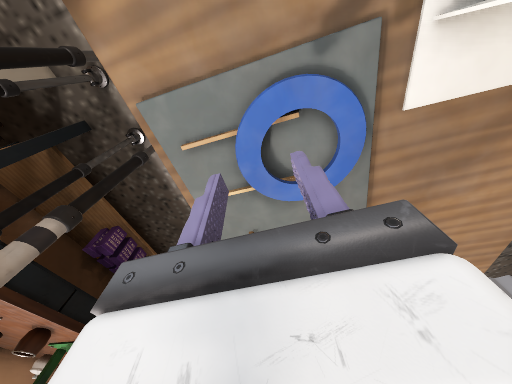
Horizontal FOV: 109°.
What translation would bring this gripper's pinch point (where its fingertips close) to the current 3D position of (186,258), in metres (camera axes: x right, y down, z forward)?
(-0.027, 0.040, -0.084)

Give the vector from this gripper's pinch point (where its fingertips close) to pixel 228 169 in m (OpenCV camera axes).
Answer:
(-0.043, -0.018, 0.123)

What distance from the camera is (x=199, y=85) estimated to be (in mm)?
211

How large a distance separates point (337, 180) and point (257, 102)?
0.16 meters

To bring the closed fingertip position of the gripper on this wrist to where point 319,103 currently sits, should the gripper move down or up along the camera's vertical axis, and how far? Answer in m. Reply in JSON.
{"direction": "up", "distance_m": 0.086}

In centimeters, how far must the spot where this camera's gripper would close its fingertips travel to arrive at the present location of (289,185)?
12.9

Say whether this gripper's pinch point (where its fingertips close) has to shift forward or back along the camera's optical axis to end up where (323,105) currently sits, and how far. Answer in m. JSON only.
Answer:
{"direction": "forward", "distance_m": 0.059}

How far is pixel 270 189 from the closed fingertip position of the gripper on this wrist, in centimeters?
12.5

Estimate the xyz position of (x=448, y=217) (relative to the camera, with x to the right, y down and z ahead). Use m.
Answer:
(0.354, 0.047, 0.337)

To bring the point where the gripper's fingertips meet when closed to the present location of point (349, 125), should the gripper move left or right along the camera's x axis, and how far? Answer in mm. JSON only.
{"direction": "right", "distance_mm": 113}

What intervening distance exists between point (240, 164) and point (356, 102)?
0.511 feet

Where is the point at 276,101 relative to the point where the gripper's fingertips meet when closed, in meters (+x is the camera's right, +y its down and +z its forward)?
(0.022, -0.086, 0.054)

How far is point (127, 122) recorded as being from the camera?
1.05 m

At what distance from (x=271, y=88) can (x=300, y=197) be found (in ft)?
0.52

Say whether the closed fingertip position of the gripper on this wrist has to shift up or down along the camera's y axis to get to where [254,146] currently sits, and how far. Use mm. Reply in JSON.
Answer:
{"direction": "up", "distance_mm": 43}

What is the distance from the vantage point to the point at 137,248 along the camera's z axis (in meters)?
1.36

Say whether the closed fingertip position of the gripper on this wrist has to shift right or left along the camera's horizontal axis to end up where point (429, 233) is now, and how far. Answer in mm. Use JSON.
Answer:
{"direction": "right", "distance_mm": 45}

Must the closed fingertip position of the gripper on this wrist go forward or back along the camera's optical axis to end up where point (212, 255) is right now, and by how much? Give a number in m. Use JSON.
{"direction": "back", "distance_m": 0.087}

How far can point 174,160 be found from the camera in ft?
0.88

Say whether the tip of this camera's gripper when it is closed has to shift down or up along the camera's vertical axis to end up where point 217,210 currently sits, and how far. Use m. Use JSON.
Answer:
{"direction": "down", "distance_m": 0.028}
